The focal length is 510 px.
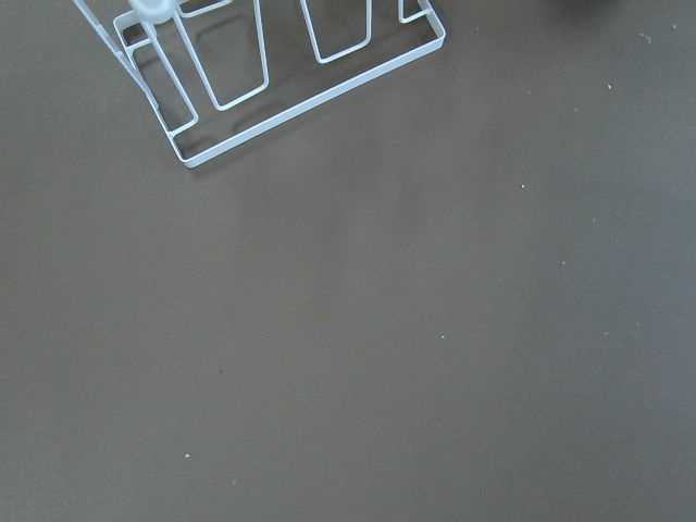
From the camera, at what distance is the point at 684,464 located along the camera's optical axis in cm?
36.5

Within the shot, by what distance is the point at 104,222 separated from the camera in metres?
0.380

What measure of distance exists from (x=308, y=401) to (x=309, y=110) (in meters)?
0.222

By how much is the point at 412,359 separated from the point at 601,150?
0.221m

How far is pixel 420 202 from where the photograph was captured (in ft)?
1.270

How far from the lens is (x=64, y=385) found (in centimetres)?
36.4

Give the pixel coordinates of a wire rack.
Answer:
(264, 65)

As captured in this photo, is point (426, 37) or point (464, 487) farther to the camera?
point (426, 37)

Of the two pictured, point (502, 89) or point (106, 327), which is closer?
point (106, 327)

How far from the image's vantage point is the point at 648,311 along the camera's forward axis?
37.9 cm

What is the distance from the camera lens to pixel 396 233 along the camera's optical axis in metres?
0.384

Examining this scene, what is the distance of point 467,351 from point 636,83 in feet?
0.841

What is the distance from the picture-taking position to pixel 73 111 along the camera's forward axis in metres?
0.392

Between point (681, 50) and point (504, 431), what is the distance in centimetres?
33.7

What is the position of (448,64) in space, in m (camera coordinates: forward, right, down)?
(0.403, 0.080, -0.159)

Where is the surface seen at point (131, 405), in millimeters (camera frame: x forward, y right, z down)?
(363, -156, 101)

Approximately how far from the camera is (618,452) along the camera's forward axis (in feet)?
1.197
